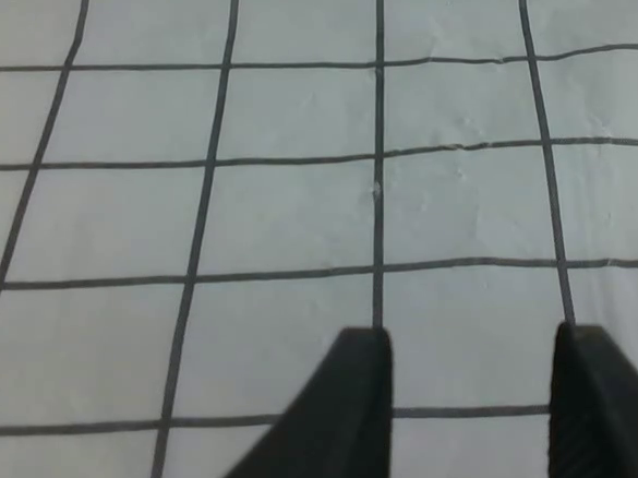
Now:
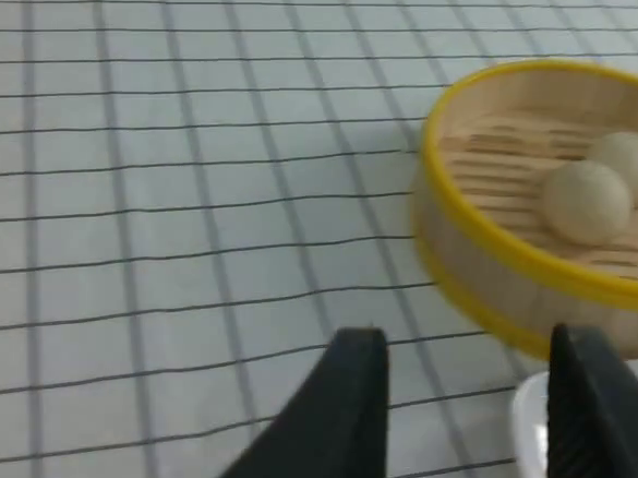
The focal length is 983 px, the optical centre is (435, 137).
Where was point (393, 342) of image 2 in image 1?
out of view
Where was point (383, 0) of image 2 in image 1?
out of view
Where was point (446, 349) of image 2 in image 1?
out of view
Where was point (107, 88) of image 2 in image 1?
out of view
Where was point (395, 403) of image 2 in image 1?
out of view
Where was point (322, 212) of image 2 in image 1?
out of view
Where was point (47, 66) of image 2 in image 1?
out of view
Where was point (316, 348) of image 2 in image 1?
out of view
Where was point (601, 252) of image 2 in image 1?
out of view
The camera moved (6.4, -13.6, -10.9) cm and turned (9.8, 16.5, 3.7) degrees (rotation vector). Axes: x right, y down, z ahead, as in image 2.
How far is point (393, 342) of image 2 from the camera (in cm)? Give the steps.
In image 1: out of view, so can't triangulate
Depth by eye ≈ 53.3 cm
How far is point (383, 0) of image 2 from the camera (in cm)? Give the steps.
In image 1: out of view, so can't triangulate
Depth by eye ≈ 85.6 cm
